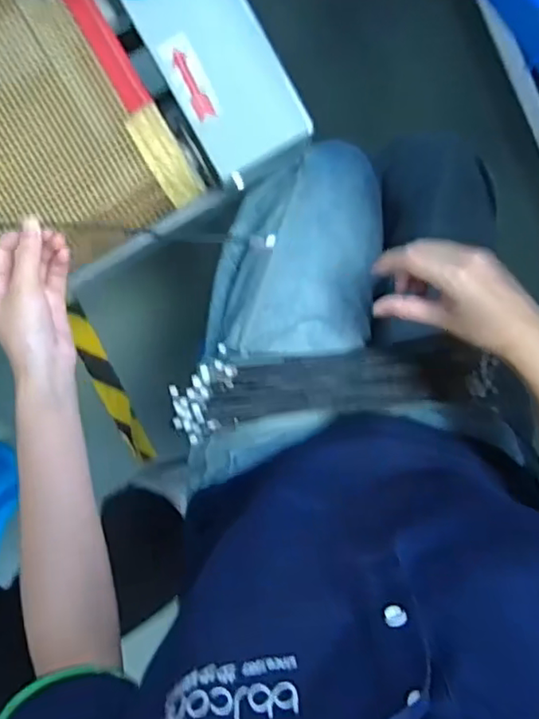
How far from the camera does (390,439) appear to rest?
537 millimetres

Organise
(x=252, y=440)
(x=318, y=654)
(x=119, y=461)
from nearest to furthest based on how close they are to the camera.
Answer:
(x=318, y=654)
(x=252, y=440)
(x=119, y=461)

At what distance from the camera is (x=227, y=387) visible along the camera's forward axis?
0.560 meters

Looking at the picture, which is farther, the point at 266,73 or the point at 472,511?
the point at 266,73

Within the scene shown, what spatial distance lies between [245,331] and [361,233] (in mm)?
143

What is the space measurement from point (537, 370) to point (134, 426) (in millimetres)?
809

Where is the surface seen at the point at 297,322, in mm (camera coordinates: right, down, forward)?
(26, -35, 574)

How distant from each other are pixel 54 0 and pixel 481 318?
0.408m

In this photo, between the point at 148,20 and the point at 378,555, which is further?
the point at 148,20

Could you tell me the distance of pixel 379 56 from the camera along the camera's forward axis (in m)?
1.119

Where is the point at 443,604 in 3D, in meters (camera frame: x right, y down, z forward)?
(0.087, 0.122, 0.314)

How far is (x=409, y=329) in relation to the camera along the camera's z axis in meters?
0.596

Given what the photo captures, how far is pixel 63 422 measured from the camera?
0.450 metres

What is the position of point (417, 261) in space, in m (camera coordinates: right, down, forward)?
(0.106, -0.070, 0.440)

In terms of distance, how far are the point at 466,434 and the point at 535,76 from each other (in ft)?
1.064

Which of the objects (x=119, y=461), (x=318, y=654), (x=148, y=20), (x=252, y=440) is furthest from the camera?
(x=119, y=461)

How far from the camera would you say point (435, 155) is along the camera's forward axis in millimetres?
624

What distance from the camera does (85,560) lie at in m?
0.445

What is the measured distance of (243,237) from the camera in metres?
0.618

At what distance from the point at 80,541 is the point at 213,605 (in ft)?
0.440

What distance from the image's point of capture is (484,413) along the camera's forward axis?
585 millimetres

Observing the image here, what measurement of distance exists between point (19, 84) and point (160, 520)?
59.6cm

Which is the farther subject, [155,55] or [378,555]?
[155,55]
